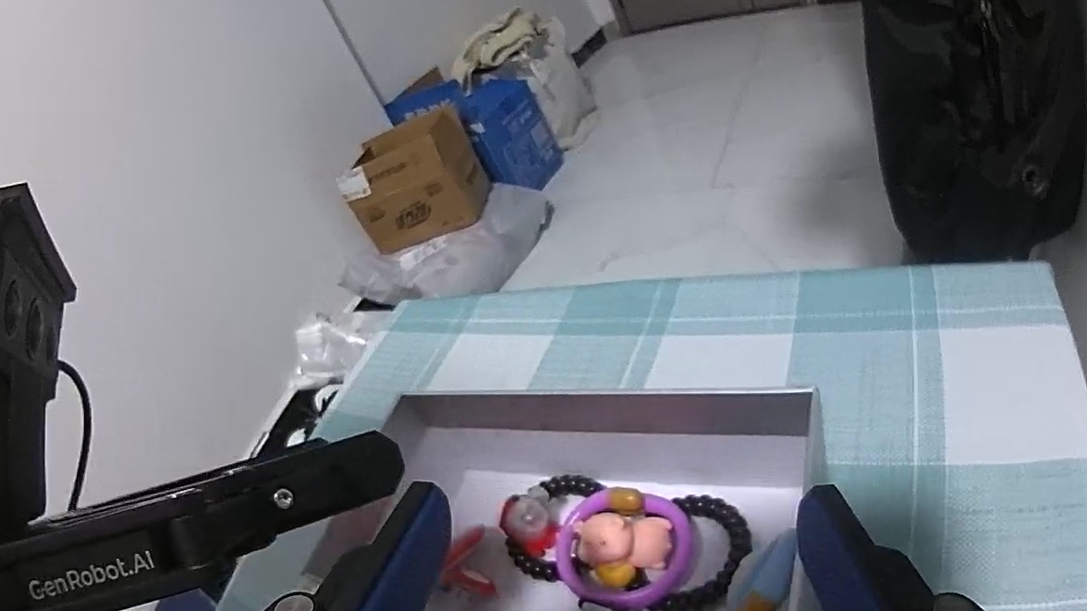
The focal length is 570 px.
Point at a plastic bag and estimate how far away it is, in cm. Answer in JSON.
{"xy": [476, 259], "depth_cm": 110.8}
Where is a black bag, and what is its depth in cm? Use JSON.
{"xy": [974, 37], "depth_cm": 27.2}
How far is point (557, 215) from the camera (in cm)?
132.0
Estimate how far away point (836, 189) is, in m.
1.059
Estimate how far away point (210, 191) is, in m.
0.862
